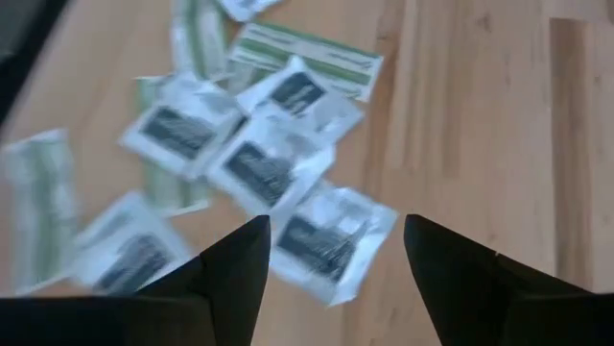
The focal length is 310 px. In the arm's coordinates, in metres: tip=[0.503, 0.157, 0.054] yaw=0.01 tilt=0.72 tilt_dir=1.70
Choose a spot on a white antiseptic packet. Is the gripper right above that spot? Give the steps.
White antiseptic packet: at (291, 96)
Going straight down, the gripper lands at: (343, 244)
Offset right in the picture ≈ -0.027 m
Offset up in the picture ≈ 0.083 m
Picture right, in the arm's axes = (cos(yaw), sin(yaw)) = (cos(0.01), sin(0.01)) = (1.000, 0.010)
Picture up, in the arm's axes = (-sin(yaw), cos(yaw)) = (-0.010, 1.000)
Move = offset right × picture right + offset up × picture up = -0.027 × (1.000, 0.010) + 0.083 × (-0.010, 1.000) = (-0.028, 0.083) m
Goal = tip + move = (0.503, 0.157) + (-0.028, 0.083) = (0.475, 0.240) m
Distance to move = √((-0.028)² + 0.083²) = 0.088 m
Lined up (within 0.02 m)? 0.088 ≥ 0.02, so no
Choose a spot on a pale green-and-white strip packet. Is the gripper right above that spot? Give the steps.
Pale green-and-white strip packet: at (177, 196)
Going straight down, the gripper lands at: (343, 244)
Offset right in the picture ≈ -0.088 m
Offset up in the picture ≈ 0.026 m
Picture right, in the arm's axes = (cos(yaw), sin(yaw)) = (cos(0.01), sin(0.01)) = (1.000, 0.010)
Picture up, in the arm's axes = (-sin(yaw), cos(yaw)) = (-0.010, 1.000)
Move = offset right × picture right + offset up × picture up = -0.088 × (1.000, 0.010) + 0.026 × (-0.010, 1.000) = (-0.088, 0.025) m
Goal = tip + move = (0.503, 0.157) + (-0.088, 0.025) = (0.415, 0.182) m
Distance to move = √((-0.088)² + 0.025²) = 0.091 m
Lined up (within 0.02 m)? 0.091 ≥ 0.02, so no
